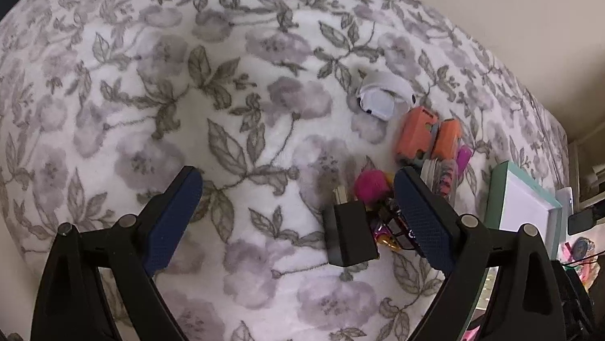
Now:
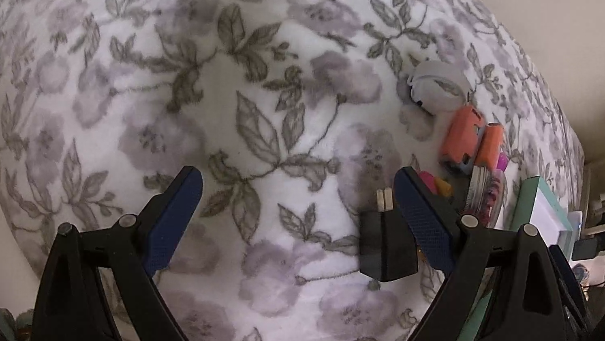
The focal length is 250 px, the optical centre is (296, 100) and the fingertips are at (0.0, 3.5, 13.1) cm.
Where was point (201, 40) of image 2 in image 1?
[175, 79]
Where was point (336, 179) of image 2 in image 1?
[297, 184]
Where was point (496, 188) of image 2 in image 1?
[449, 176]
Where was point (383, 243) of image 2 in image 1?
[339, 234]
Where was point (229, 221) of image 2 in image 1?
[209, 225]
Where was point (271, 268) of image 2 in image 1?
[249, 264]
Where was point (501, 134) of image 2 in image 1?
[460, 128]
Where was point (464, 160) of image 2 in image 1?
[419, 156]
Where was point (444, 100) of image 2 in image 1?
[393, 106]
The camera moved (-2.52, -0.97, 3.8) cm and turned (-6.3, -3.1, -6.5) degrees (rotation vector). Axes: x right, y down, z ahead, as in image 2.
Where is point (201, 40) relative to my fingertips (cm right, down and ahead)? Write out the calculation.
In image 1: (175, 79)
Lens distortion: small
Without the rotation = (175, 79) rotated by (6.3, 3.1, 6.5) degrees = (194, 39)
Parallax in x = 194 - 201 = -7 px, too small to triangulate
Depth by eye ≈ 20.2 cm
Right of the camera ≈ -8.3 cm
Down from the camera ≈ -5.2 cm
Offset = (right, down, depth) - fingertips = (-8.3, -5.2, 20.2) - (0.0, 3.5, 13.1) = (-8.3, -8.7, 7.1) cm
Between the fingers? no
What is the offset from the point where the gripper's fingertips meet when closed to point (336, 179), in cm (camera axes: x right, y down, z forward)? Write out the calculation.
In image 1: (297, 184)
Lens distortion: too large to triangulate
Depth by eye ≈ 18.2 cm
Right of the camera ≈ 3.1 cm
Down from the camera ≈ 6.0 cm
Offset = (right, down, depth) - fingertips = (3.1, 6.0, 18.2) - (0.0, 3.5, 13.1) = (3.1, 2.5, 5.1) cm
Between the fingers? no
